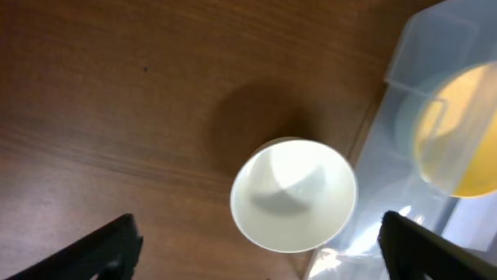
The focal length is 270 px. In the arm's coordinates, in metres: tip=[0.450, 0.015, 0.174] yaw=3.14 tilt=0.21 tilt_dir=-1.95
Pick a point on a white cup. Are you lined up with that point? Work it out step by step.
White cup: at (295, 190)
Going straight down, the gripper lands at: (247, 120)
Error right in the image ≈ 0.053 m
Error up in the image ≈ -0.081 m
Image right, in the arm's axes = (cos(yaw), sin(yaw)) = (cos(3.14), sin(3.14)) = (-1.000, 0.002)
Image up, in the arm's axes = (-sin(yaw), cos(yaw)) = (-0.002, -1.000)
Move = error right × image right + error up × image up = 0.053 × (-1.000, 0.002) + (-0.081) × (-0.002, -1.000) = (-0.053, 0.081) m
Goal = tip + move = (0.450, 0.015) + (-0.053, 0.081) = (0.397, 0.096) m
Length of the move = √((-0.053)² + 0.081²) = 0.097 m
Lined up (within 0.02 m)? 0.097 ≥ 0.02, so no
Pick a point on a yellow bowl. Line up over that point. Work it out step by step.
Yellow bowl: at (494, 169)
Going straight down, the gripper lands at: (247, 120)
Error right in the image ≈ 0.234 m
Error up in the image ≈ -0.039 m
Image right, in the arm's axes = (cos(yaw), sin(yaw)) = (cos(3.14), sin(3.14)) = (-1.000, 0.002)
Image up, in the arm's axes = (-sin(yaw), cos(yaw)) = (-0.002, -1.000)
Move = error right × image right + error up × image up = 0.234 × (-1.000, 0.002) + (-0.039) × (-0.002, -1.000) = (-0.234, 0.039) m
Goal = tip + move = (0.450, 0.015) + (-0.234, 0.039) = (0.216, 0.054) m
Length of the move = √((-0.234)² + 0.039²) = 0.237 m
Already lined up (within 0.02 m)? 0.237 ≥ 0.02, so no
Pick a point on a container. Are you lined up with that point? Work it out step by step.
Container: at (462, 35)
Going straight down, the gripper lands at: (247, 120)
Error right in the image ≈ 0.212 m
Error up in the image ≈ 0.085 m
Image right, in the arm's axes = (cos(yaw), sin(yaw)) = (cos(3.14), sin(3.14)) = (-1.000, 0.002)
Image up, in the arm's axes = (-sin(yaw), cos(yaw)) = (-0.002, -1.000)
Move = error right × image right + error up × image up = 0.212 × (-1.000, 0.002) + 0.085 × (-0.002, -1.000) = (-0.212, -0.085) m
Goal = tip + move = (0.450, 0.015) + (-0.212, -0.085) = (0.238, -0.070) m
Length of the move = √((-0.212)² + (-0.085)²) = 0.228 m
Lined up (within 0.02 m)? 0.228 ≥ 0.02, so no
